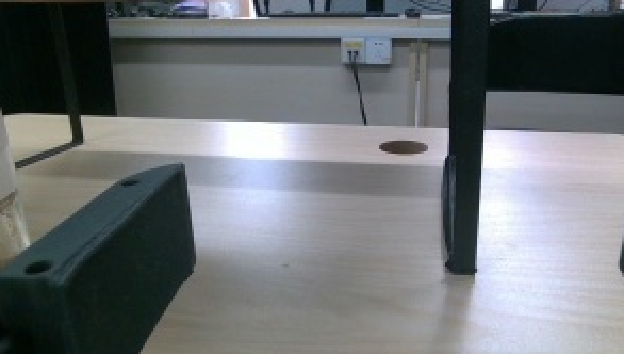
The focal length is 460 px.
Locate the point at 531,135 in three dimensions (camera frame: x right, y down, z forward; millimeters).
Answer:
(271, -51, 545)

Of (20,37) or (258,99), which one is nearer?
(20,37)

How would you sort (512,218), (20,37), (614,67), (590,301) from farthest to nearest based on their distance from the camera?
(20,37), (614,67), (512,218), (590,301)

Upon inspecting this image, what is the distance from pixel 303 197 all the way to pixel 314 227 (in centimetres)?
5.7

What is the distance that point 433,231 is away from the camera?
32.5cm

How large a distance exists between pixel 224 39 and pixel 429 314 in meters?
1.576

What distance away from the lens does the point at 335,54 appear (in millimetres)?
1611

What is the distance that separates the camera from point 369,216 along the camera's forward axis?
35.3 cm

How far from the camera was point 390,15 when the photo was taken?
1737mm

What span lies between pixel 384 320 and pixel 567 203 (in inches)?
8.35

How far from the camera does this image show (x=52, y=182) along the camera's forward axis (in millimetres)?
461

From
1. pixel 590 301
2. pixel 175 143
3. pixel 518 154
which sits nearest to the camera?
pixel 590 301

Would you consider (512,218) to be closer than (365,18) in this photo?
Yes

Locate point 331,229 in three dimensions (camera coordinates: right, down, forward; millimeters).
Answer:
(15, 37, 339)

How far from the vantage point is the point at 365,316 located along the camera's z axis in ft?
0.797

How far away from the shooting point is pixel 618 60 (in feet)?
3.025

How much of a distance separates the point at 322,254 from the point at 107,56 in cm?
144.2

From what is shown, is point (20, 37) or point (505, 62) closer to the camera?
point (505, 62)

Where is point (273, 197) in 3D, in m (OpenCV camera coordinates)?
(-0.031, 0.017, 0.399)

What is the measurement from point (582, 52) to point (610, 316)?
89.3cm

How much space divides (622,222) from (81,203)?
42.6cm

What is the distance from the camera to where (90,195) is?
16.65 inches

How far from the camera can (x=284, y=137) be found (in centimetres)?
57.6
